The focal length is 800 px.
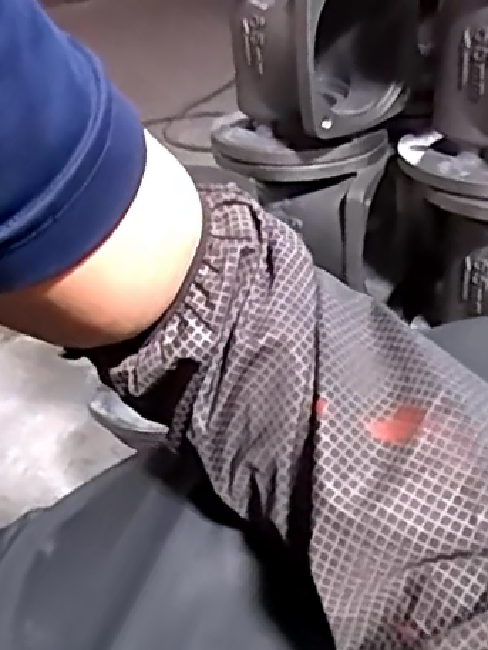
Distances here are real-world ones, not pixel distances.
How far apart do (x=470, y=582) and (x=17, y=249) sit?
0.17 meters

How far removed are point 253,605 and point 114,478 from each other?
0.09 meters

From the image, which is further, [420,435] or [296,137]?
[296,137]

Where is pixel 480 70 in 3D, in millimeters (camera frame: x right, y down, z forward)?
(185, -199, 609)

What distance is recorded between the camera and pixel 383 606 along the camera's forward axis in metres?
0.27

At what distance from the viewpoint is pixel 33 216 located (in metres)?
0.23

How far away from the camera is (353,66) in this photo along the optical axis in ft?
2.66

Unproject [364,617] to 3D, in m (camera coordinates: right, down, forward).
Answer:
(0.040, 0.095, 0.267)

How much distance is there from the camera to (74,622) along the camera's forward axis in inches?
13.15

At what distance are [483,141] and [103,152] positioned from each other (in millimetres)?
498

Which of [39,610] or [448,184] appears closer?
[39,610]

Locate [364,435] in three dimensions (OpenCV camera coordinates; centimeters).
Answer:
(4.1, 3.7, 27.2)

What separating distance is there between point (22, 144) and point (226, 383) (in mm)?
113

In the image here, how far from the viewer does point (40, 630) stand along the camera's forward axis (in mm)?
336

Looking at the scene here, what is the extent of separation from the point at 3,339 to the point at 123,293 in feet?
3.41

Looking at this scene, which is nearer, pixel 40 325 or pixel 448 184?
pixel 40 325

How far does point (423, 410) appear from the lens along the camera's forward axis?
0.27m

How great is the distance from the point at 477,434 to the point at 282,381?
70 millimetres

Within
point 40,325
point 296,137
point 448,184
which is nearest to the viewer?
point 40,325

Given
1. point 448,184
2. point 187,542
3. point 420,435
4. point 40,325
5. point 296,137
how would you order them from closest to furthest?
point 420,435
point 40,325
point 187,542
point 448,184
point 296,137

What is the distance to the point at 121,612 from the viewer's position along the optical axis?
1.081 ft

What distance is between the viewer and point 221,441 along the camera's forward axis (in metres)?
0.30

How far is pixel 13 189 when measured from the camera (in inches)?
9.08
